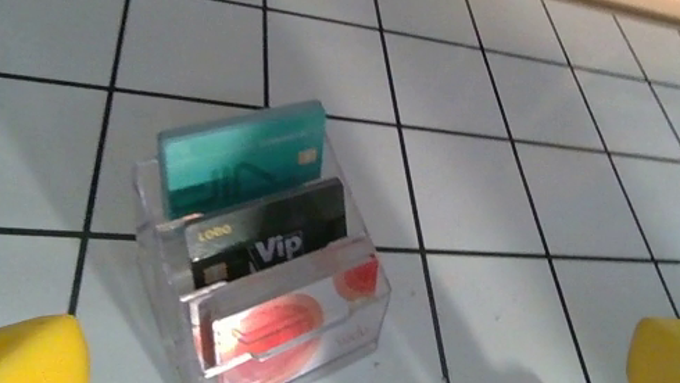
Query: If y increases upward from the bottom of the image, is the y of the teal card @ (242,167) minus the y of the red-and-white card @ (275,322) positive or negative?
Result: positive
Query: Using the usual image convention with the origin at the top-left corner, which has a greater row index: the teal card @ (242,167) or the red-and-white card @ (275,322)?
Result: the red-and-white card
Query: As seen from the camera, a string stretched from the gripper to the teal card @ (242,167) would run in which direction, left or right?
Result: left
